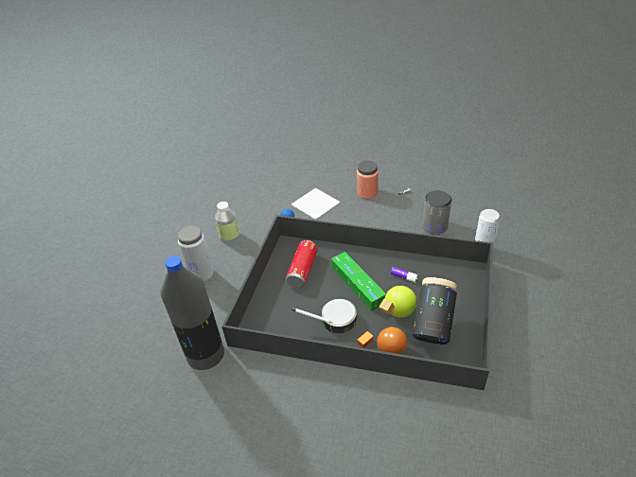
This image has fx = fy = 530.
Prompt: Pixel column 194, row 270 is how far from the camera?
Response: 1.41 metres

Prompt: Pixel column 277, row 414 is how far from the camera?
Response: 1.15 metres

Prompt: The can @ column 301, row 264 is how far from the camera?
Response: 1.39 metres

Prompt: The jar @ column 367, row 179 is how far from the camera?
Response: 1.60 metres

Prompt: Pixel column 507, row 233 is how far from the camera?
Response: 1.51 metres

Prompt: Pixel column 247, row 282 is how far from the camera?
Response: 1.34 metres

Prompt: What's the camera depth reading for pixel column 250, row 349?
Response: 1.27 metres

